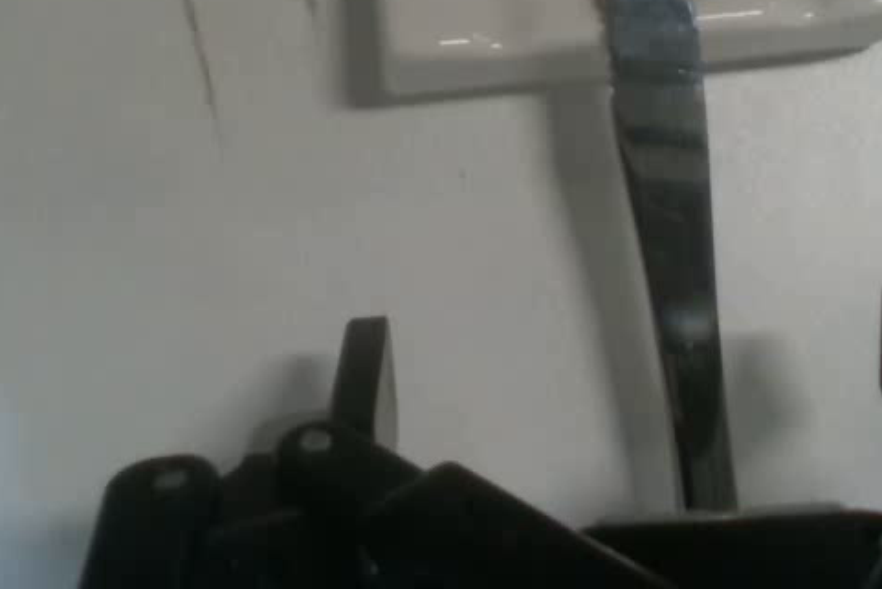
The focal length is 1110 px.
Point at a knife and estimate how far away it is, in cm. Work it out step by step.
Position in the image: (651, 30)
Edges: (614, 119), (705, 111)
Size in the image = sqrt((705 - 614)**2 + (119 - 111)**2) = 91 px
Physical size ~ 1.6 cm
Distance = focal length * physical size / size in the image = 1110 * 1.6 / 91 = 19.5 cm
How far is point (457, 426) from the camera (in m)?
0.198
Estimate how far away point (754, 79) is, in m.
0.216
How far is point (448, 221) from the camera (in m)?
0.205
